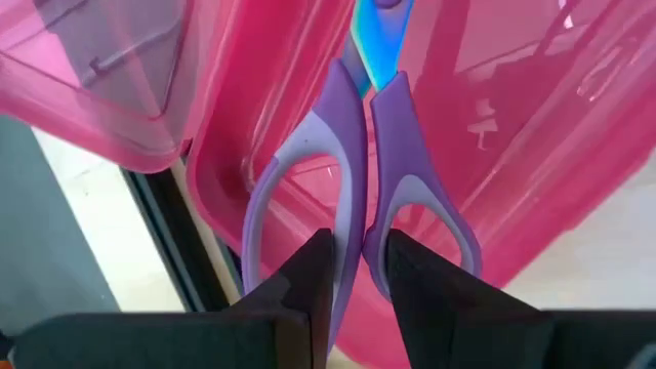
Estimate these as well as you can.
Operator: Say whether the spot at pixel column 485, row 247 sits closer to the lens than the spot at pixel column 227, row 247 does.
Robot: yes
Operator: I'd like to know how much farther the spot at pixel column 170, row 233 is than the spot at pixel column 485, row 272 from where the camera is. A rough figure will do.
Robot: 5 centimeters
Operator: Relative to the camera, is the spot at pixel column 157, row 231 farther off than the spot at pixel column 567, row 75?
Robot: yes
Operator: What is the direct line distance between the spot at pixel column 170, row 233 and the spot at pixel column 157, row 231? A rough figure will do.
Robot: 1 centimeter
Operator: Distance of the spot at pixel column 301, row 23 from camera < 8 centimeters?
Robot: no
